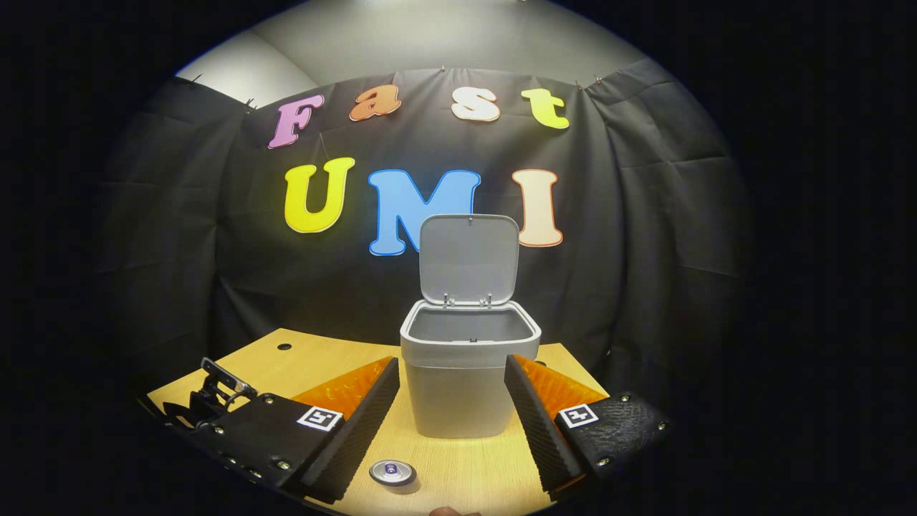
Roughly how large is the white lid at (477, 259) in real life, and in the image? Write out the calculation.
Real size ≈ 19.3 cm
Opposite edges: (420, 259), (517, 259)
Size in the image = 517 - 420 = 97 px
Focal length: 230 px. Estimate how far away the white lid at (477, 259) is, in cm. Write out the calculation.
Depth = focal length * real size / size in the image = 230 * 19.3 / 97 = 45.8 cm
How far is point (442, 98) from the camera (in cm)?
64.3
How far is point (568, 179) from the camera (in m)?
0.682
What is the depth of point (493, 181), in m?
0.675
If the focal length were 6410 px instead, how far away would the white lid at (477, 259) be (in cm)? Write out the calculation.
Depth = focal length * real size / size in the image = 6410 * 19.3 / 97 = 1275.4 cm
